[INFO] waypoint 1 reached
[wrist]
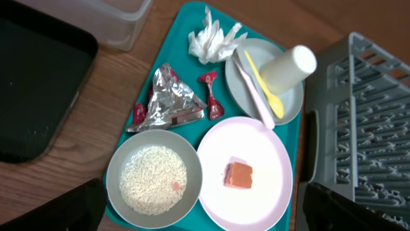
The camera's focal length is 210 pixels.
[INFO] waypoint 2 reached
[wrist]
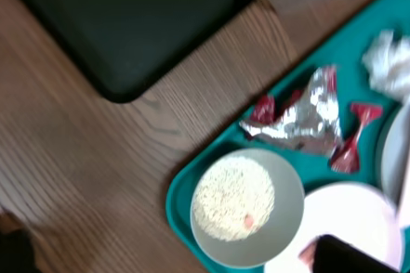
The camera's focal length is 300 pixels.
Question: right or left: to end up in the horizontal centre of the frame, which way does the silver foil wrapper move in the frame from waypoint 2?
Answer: left

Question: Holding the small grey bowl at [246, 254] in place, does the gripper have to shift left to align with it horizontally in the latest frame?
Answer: nope

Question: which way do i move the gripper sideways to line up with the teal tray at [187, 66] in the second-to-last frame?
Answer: left

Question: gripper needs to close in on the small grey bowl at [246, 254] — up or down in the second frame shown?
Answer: down

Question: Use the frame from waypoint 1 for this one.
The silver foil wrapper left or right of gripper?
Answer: left

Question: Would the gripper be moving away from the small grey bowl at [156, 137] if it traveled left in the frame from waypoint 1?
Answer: nope

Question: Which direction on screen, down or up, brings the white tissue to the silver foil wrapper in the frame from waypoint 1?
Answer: down

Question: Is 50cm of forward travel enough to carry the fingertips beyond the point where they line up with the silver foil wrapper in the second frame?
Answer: yep

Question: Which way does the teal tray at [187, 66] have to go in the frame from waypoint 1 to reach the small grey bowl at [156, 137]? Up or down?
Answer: down

